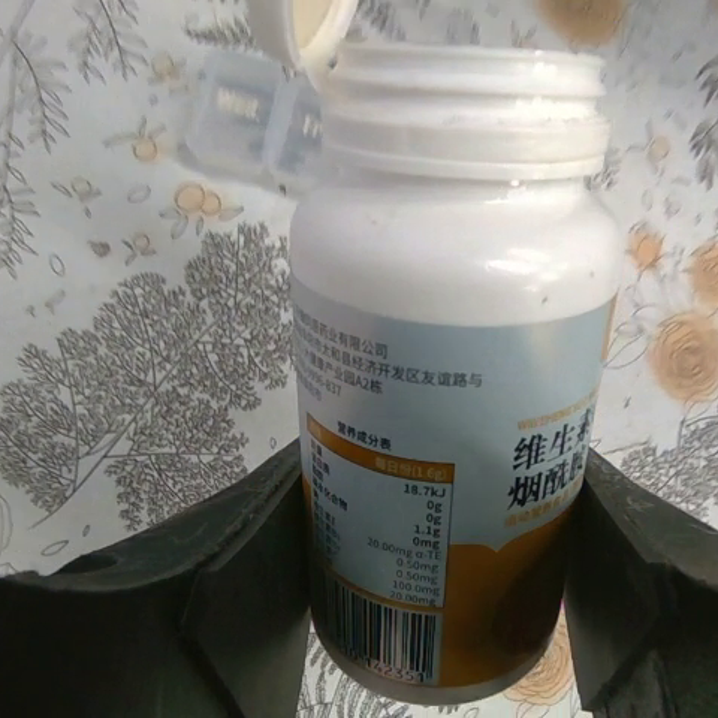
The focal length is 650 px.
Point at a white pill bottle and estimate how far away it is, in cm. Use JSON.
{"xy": [456, 238], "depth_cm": 7.7}
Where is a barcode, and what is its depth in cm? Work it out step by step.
Pixel: (386, 636)
Opposite edges: (327, 612), (437, 655)
Size in the image = √((437 - 327)² + (655 - 612)²) = 118 px
Physical size ≈ 2.0 cm
Depth = focal length · physical size / size in the image = 650 · 2.0 / 118 = 11.0 cm
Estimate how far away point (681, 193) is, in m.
0.300
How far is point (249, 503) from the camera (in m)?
0.098
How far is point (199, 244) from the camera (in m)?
0.244
